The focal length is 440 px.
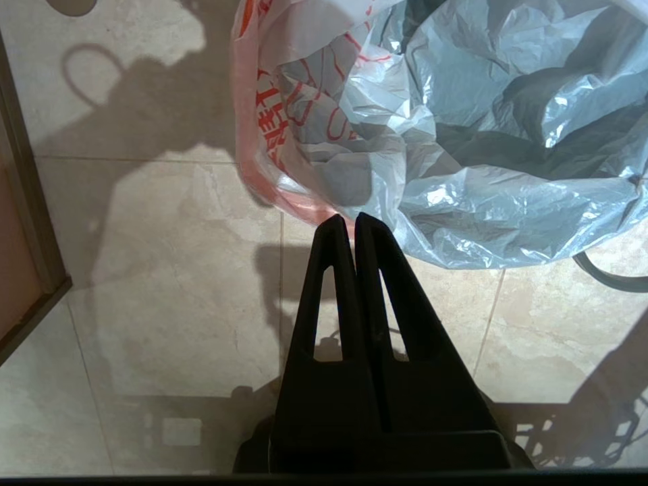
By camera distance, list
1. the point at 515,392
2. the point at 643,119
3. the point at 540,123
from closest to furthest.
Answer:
the point at 643,119, the point at 540,123, the point at 515,392

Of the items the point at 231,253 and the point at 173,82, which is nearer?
the point at 173,82

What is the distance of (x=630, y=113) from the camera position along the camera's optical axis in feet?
0.889

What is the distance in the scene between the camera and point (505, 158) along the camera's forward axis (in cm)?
31.5

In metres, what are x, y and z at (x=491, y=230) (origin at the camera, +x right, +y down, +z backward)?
(0.107, -0.008, -0.284)

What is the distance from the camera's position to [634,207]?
0.258 meters

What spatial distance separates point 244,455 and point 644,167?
63.9 centimetres

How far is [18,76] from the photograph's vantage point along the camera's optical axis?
0.487 meters

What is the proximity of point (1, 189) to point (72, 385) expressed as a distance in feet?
1.199

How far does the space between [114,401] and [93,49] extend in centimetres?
54.4

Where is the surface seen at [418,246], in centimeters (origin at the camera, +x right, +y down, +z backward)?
(5.7, 0.2, -27.3)

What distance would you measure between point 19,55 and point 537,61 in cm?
52.7

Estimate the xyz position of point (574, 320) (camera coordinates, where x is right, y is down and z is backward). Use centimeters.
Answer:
(36.3, 11.3, -64.1)

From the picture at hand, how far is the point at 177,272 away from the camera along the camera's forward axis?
0.602 metres

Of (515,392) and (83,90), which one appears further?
(515,392)

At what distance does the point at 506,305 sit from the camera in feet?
2.056

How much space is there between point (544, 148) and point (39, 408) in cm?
83.6

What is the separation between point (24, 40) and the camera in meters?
0.471

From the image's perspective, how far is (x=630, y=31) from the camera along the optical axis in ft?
0.818

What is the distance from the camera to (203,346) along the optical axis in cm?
65.8

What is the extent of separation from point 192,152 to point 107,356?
368 mm

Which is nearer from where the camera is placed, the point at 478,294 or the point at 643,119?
the point at 643,119

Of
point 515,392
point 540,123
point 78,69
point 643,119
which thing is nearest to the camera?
point 643,119
